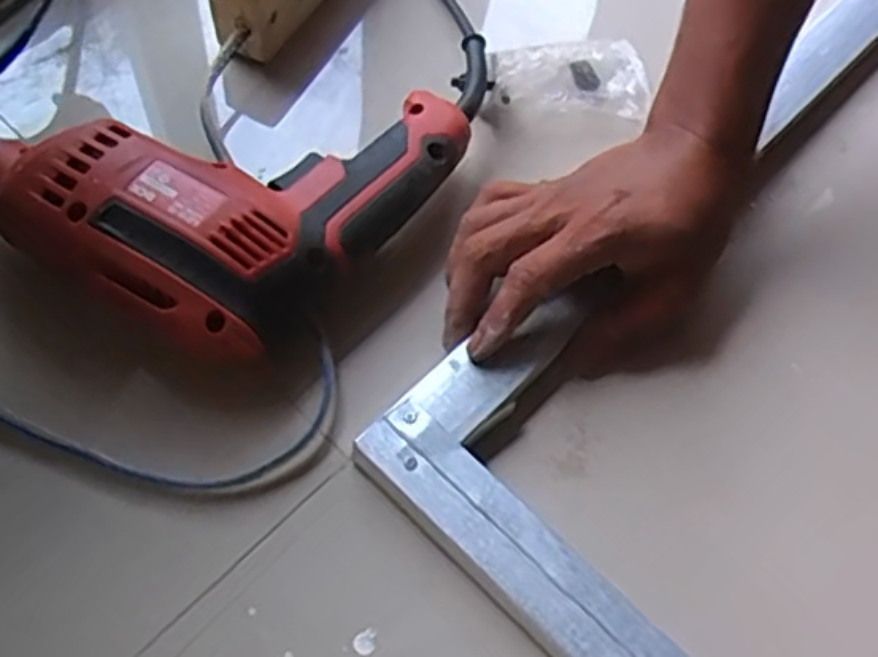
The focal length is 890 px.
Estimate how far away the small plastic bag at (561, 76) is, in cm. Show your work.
Endpoints: (492, 81), (648, 81)
Actual span ≈ 9.3 cm
Span in the image = 648 - 492 = 156 px
Distance from the camera = focal length × actual span / span in the image = 890 × 9.3 / 156 = 53.1 cm
